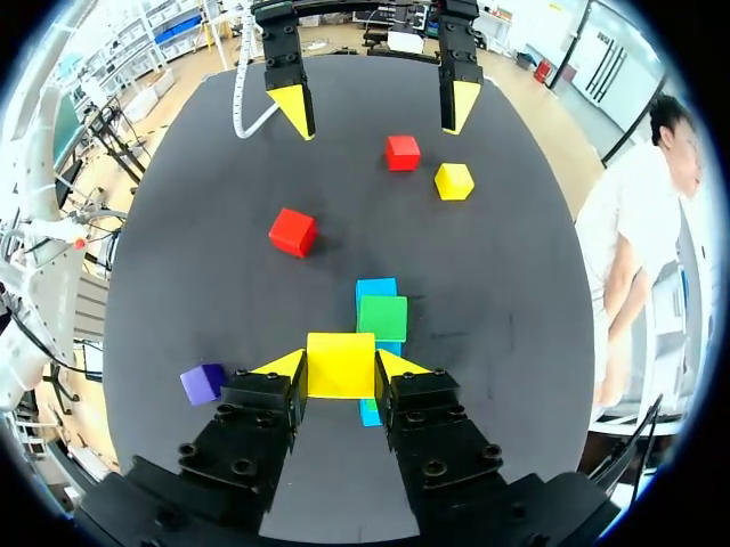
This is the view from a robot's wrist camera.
Confirm or deny: the green cube at [381, 313] is wider than 7 cm.
no
Please compute the straight-line distance between the green cube at [381, 313] and the red cube at [402, 150]. Roughly is fine.
A straight line from the green cube at [381, 313] to the red cube at [402, 150] would be 18 cm long.
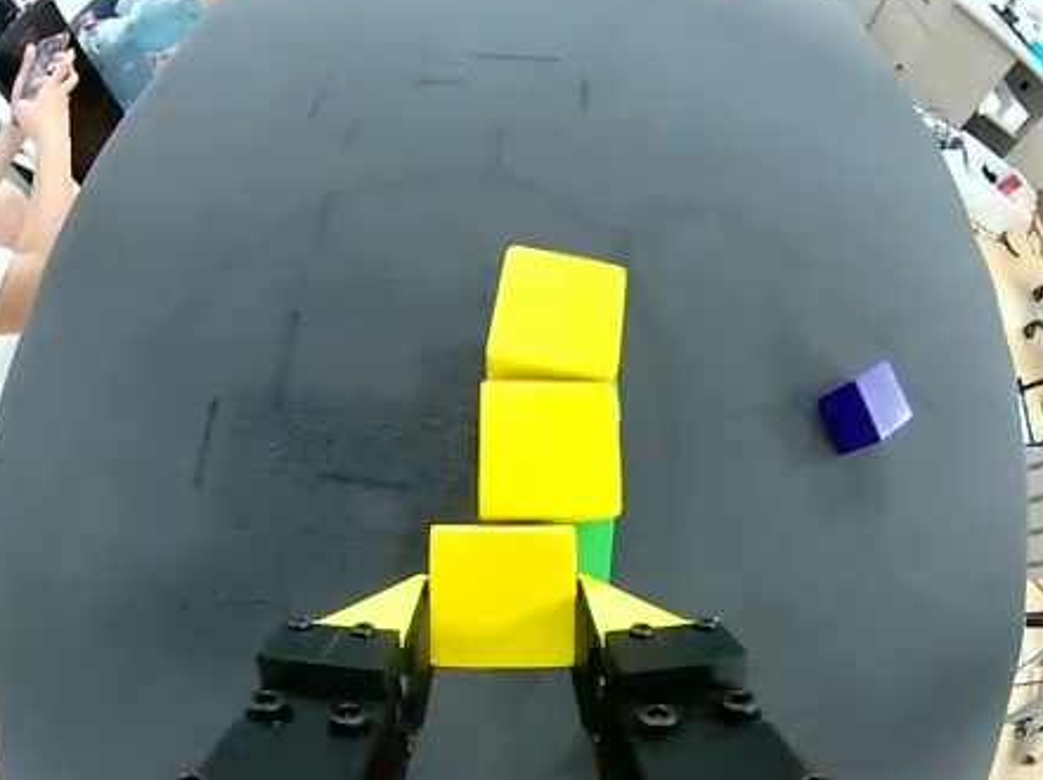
Confirm or deny: the yellow cube at [559, 310] is wider than 2 cm.
yes
Please compute the straight-line distance between the yellow cube at [559, 310] and the purple cube at [864, 407]. Roughly is fine.
A straight line from the yellow cube at [559, 310] to the purple cube at [864, 407] would be 16 cm long.
